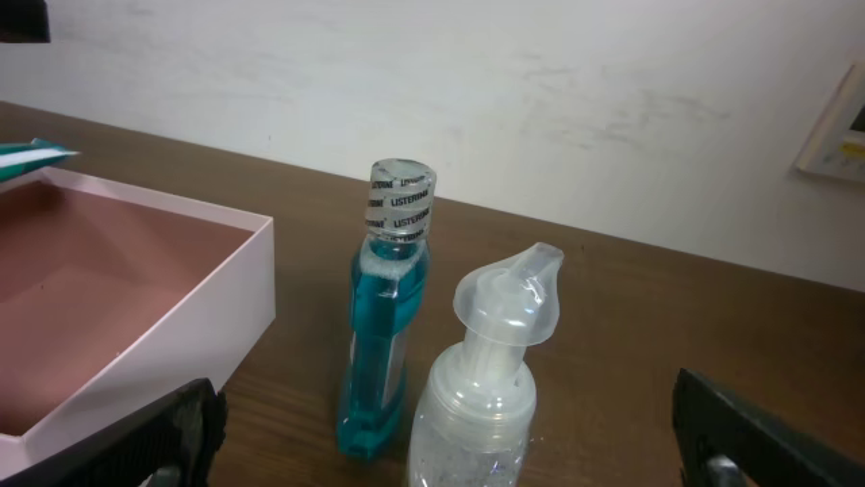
If the robot must leave behind whichever item appears nearer the top of the photo, which of the silvery green tube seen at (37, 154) or the mouthwash bottle seen at (392, 259) does it take? Format: JSON -> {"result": "the mouthwash bottle"}
As the camera sees it, on which side, left or right, is the silvery green tube free to be touched without a sideways swipe also catching the mouthwash bottle seen at (392, 259)? Format: JSON -> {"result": "left"}
Should someone behind the camera, looking the same way, grab the silvery green tube with their left or right hand to avoid reaching across their body? Format: JSON -> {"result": "left"}
